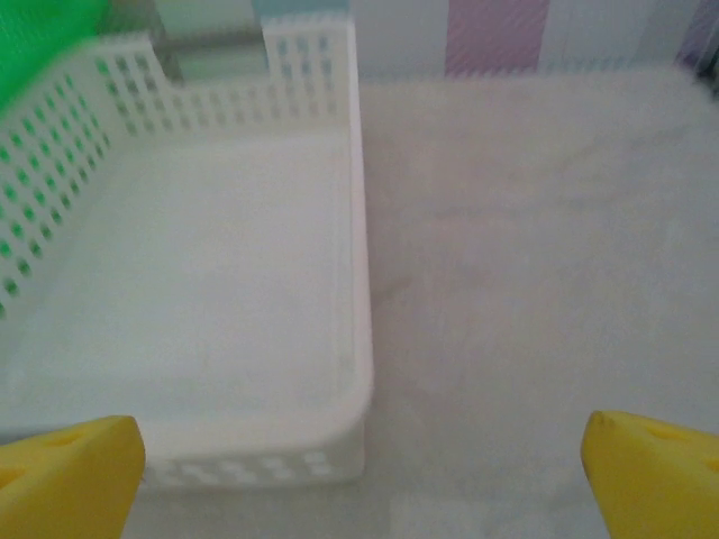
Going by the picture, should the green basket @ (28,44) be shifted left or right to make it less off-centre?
right
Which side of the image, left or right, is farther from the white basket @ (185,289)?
right
